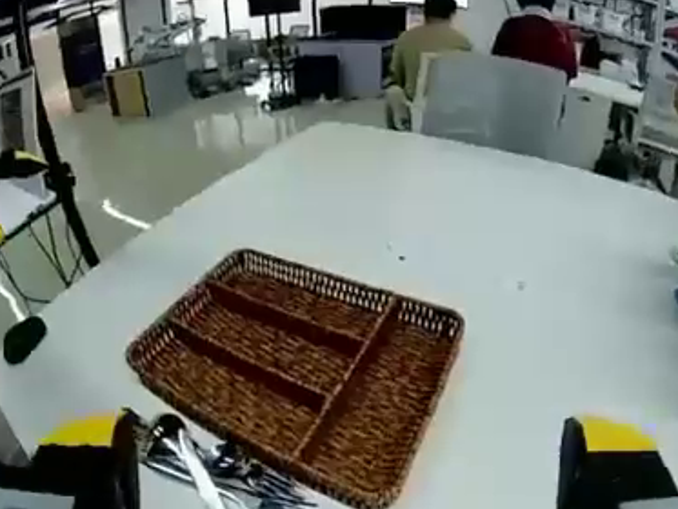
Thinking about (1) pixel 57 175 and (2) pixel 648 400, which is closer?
(2) pixel 648 400

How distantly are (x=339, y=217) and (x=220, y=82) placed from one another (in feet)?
17.382

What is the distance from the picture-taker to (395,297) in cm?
48.8

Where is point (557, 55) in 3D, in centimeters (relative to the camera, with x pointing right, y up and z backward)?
(118.7, 108.4, -164.2)

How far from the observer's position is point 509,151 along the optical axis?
1.112 meters

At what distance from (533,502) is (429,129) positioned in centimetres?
117.9

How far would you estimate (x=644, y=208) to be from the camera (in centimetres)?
74.9

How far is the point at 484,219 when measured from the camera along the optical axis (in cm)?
73.0

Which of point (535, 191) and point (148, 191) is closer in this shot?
point (535, 191)

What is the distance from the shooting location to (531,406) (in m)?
0.390

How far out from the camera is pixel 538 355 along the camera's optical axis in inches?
17.74

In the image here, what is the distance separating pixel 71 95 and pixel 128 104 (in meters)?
1.854

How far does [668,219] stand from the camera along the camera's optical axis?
70.6 centimetres

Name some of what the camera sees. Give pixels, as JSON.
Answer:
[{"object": "tray", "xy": [297, 369]}]

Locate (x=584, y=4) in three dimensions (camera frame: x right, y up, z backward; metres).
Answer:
(3.095, 3.158, -3.336)

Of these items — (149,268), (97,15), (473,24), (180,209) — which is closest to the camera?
(149,268)

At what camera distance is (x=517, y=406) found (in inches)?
15.50

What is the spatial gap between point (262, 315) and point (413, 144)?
767mm
